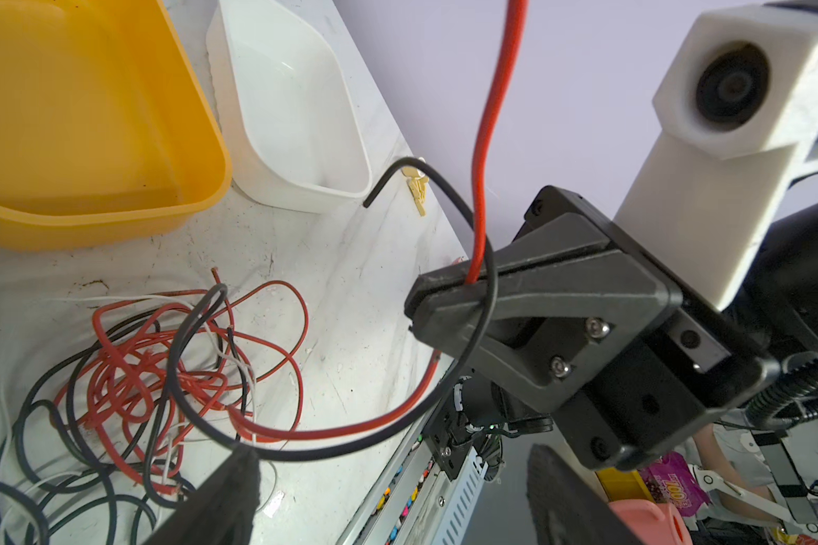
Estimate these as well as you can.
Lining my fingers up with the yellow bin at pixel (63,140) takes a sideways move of twenty-five centimetres left.
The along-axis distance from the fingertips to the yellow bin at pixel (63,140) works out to twenty-two centimetres.
